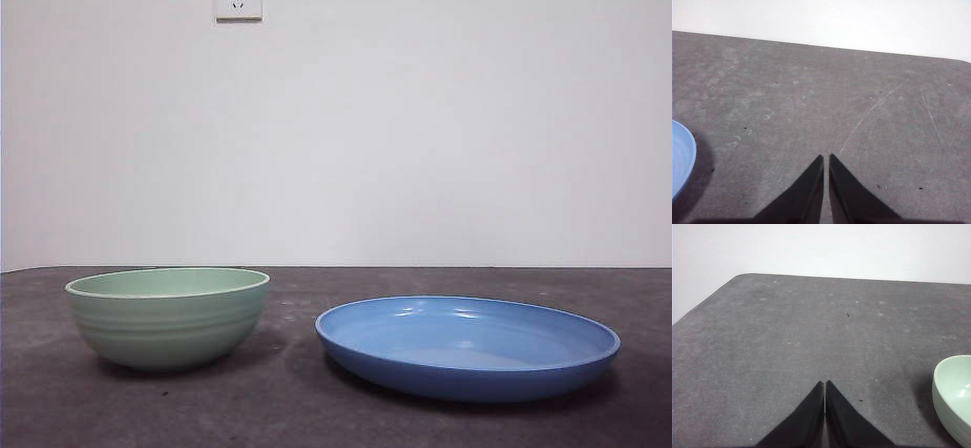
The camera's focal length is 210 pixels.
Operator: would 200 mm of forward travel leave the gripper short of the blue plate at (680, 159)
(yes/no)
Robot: No
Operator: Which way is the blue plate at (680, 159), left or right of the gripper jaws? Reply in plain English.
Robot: Pretty sure it's left.
